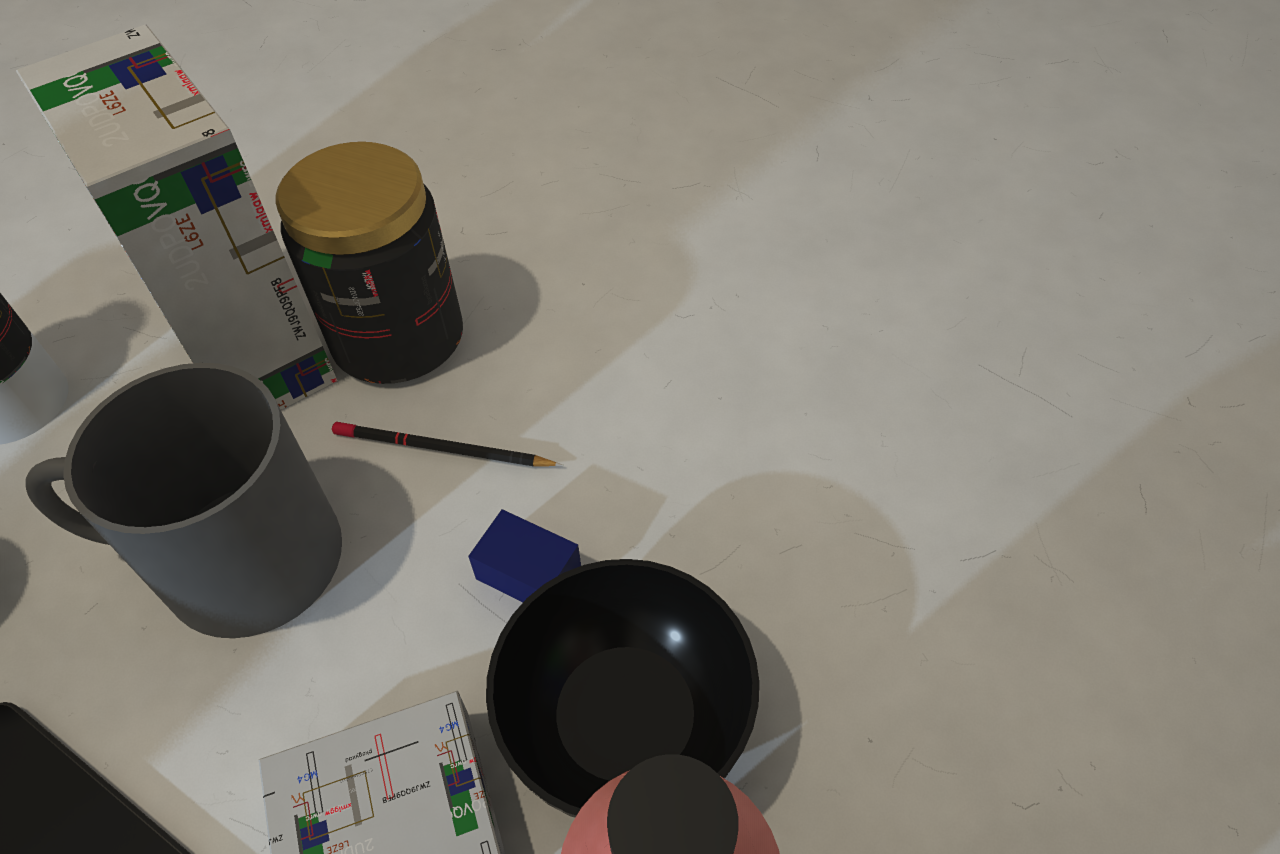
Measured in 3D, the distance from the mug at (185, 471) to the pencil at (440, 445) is 4.9 inches.
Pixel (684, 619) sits 17.4 inches from the camera.
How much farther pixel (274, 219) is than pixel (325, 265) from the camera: 6.5 inches.
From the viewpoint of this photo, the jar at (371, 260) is 18.7 inches away.
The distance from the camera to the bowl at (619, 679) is 17.4 inches.
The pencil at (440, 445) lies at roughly 20.4 inches from the camera.
